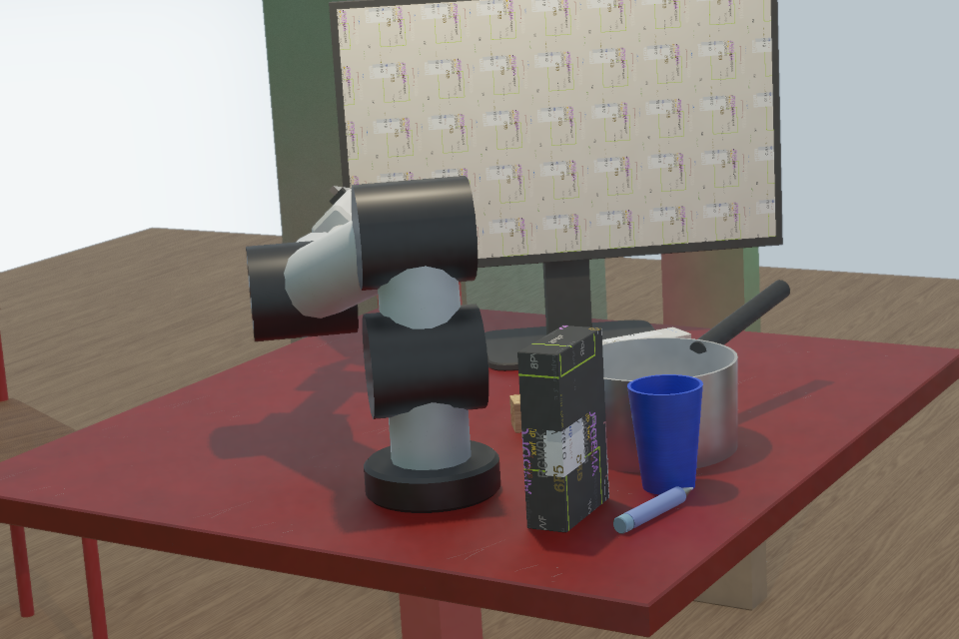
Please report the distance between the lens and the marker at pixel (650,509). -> 176 cm
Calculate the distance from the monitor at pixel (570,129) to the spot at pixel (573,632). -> 161 cm
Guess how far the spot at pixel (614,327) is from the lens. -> 244 cm
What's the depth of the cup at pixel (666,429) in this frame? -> 181 cm
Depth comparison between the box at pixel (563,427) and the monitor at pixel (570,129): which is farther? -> the monitor
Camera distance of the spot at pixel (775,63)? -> 232 cm
